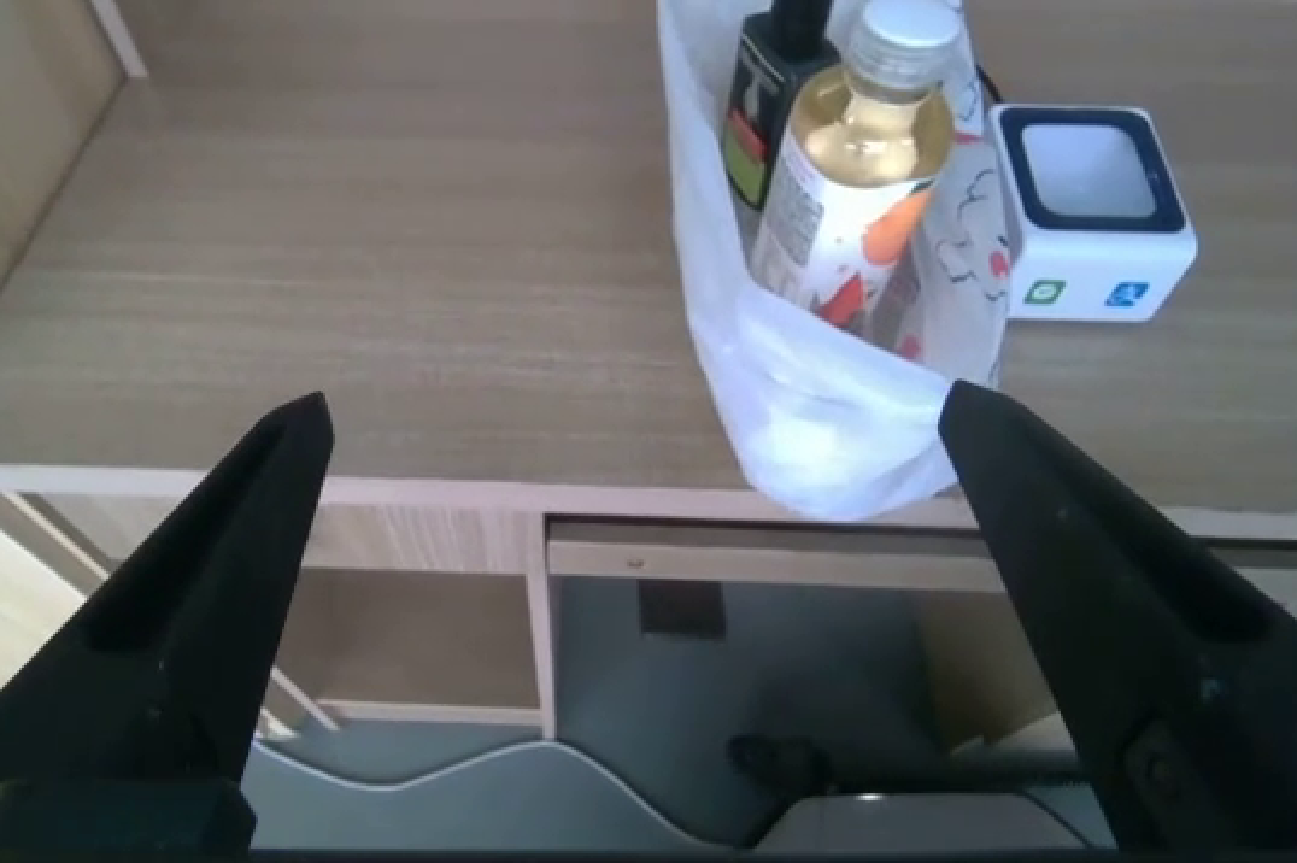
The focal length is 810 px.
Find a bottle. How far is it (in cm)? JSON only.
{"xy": [873, 124], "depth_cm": 31.9}
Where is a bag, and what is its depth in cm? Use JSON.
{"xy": [830, 396], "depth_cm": 31.0}
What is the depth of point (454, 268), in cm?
47.4
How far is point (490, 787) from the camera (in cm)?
98.3
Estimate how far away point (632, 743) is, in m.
1.01
